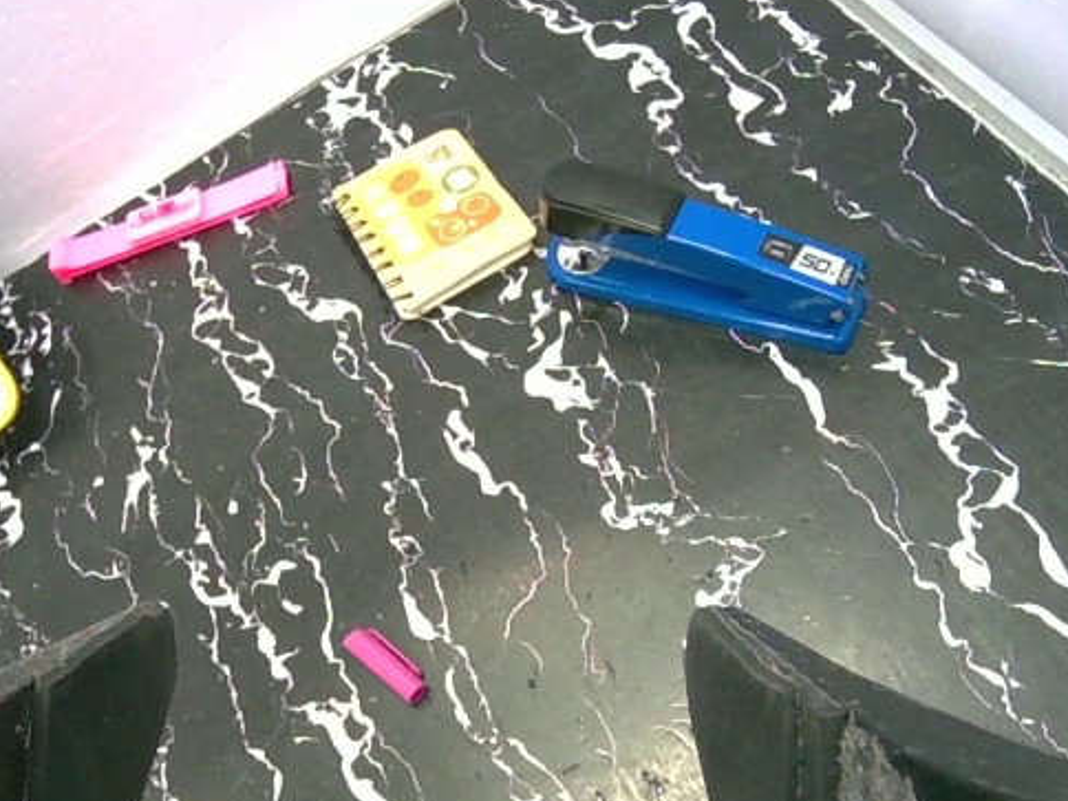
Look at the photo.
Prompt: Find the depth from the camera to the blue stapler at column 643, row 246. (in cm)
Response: 38.2 centimeters or so.

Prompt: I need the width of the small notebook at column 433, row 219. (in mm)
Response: About 82 millimeters across.

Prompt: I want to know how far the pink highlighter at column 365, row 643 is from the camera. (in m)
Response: That's 0.380 meters.

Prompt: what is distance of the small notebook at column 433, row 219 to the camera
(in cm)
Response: Depth: 46.4 centimeters.

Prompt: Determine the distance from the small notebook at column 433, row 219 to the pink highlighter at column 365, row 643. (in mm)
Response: approx 232 millimeters

